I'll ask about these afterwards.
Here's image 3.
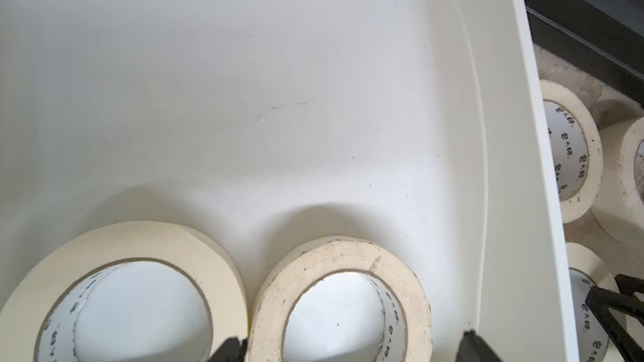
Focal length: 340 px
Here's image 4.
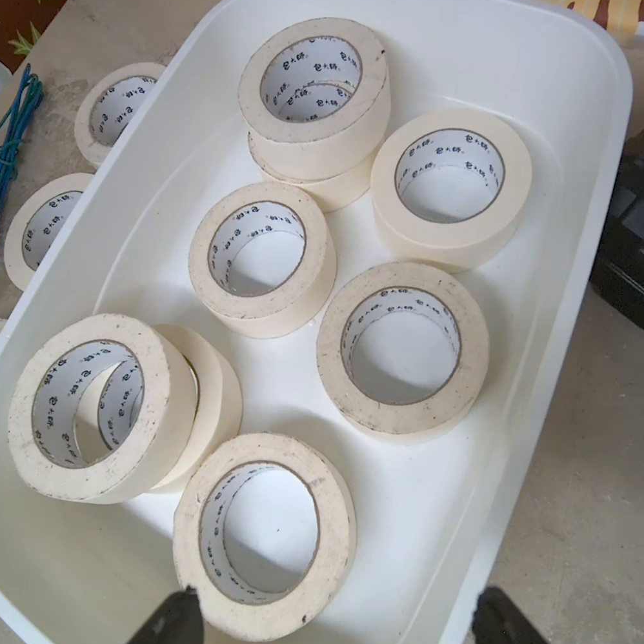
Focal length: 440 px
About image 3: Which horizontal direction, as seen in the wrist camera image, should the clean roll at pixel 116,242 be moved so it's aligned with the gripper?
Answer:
Right.
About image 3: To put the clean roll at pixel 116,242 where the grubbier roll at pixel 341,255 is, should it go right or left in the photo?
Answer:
Right.
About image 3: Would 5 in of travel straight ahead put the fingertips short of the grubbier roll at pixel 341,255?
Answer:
Nope.
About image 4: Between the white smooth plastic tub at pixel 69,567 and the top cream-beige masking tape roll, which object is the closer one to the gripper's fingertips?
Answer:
The white smooth plastic tub.
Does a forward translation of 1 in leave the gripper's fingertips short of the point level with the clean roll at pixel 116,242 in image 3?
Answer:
Yep.
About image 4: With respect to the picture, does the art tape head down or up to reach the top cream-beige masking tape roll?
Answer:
Up.
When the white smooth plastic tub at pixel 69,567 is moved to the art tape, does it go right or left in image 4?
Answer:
Right.
